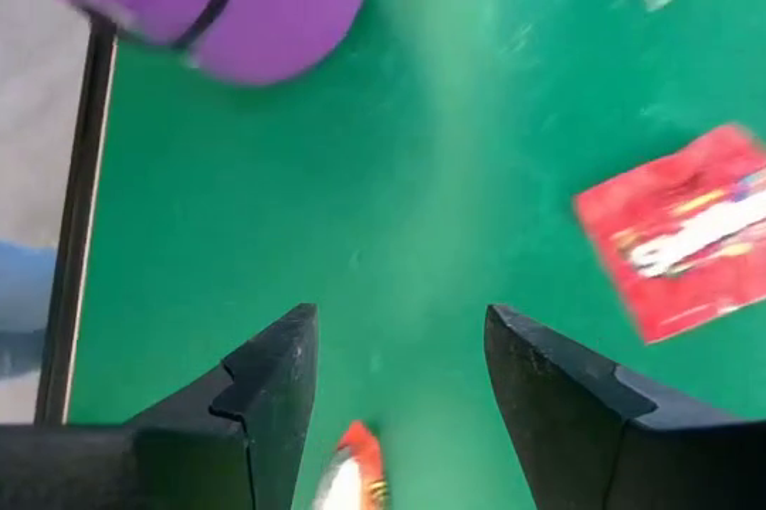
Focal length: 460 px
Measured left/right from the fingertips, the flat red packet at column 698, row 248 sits 5.2 inches right.
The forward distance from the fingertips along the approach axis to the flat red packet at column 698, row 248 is 3.6 inches.
